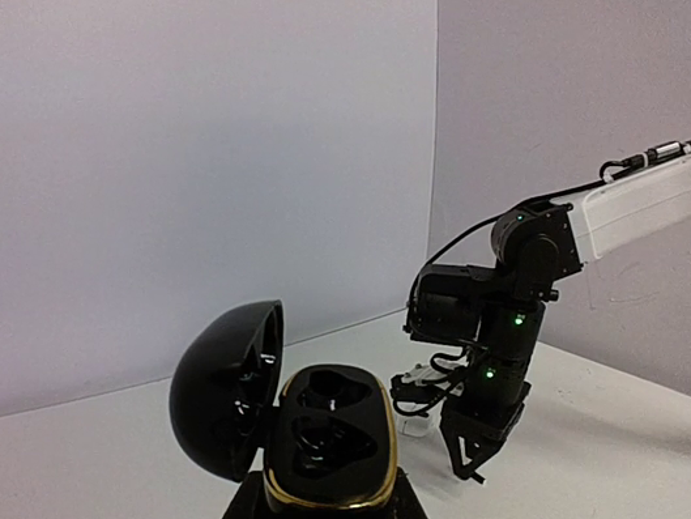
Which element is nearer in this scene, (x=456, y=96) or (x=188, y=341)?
(x=188, y=341)

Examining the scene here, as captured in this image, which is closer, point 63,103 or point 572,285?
point 63,103

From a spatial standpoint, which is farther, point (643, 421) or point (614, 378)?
point (614, 378)

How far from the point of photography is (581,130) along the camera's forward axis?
0.727 meters

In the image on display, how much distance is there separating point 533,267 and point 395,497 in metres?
0.304

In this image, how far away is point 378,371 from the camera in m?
0.690

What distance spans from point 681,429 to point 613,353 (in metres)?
0.249

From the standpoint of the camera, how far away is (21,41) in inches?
15.79

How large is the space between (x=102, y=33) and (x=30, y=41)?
98 millimetres

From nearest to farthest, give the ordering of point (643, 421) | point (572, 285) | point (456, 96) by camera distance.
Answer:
point (643, 421) < point (572, 285) < point (456, 96)

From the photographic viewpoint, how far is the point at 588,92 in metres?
0.699

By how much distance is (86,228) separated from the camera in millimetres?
522

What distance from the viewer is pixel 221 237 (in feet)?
2.197

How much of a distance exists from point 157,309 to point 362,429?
0.606 metres

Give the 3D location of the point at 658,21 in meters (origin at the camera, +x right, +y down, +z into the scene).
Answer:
(0.548, -0.408, 0.564)

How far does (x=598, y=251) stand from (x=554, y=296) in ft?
0.183

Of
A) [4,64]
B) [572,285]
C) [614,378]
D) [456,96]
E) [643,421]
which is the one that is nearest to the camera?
[4,64]

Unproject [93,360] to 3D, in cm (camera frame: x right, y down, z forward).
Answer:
(-36.2, 14.6, 56.0)

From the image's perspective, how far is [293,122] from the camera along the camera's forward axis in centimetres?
71.2

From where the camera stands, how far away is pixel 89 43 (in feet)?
1.521

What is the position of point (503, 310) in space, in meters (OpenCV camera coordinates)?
(0.136, 0.043, 0.365)

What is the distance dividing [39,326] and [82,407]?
127 millimetres

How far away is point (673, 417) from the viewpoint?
0.524 meters
